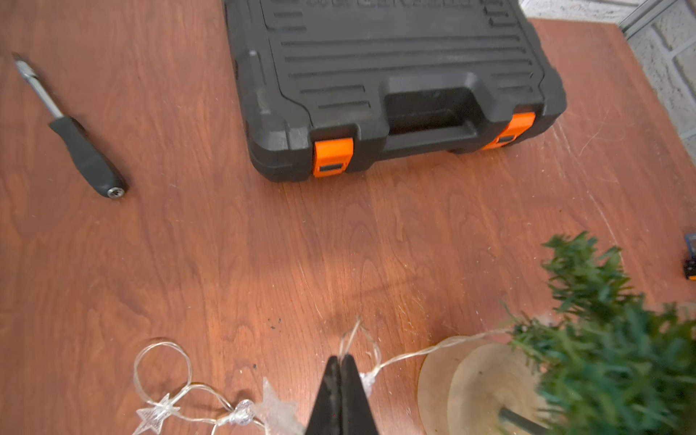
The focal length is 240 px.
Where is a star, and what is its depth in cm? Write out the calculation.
Location: (274, 411)
Edge pixels: (255, 415), (296, 402)
Apparent span = sqrt((296 - 255)^2 + (415 - 402)^2) = 43 px
Real span: about 3.6 cm
Depth = focal length * real span / apparent span = 240 * 3.6 / 43 = 20.1 cm
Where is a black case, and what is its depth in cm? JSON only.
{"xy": [409, 76], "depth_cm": 24.7}
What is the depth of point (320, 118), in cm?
20.8
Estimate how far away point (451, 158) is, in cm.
32.6
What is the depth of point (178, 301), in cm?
22.7
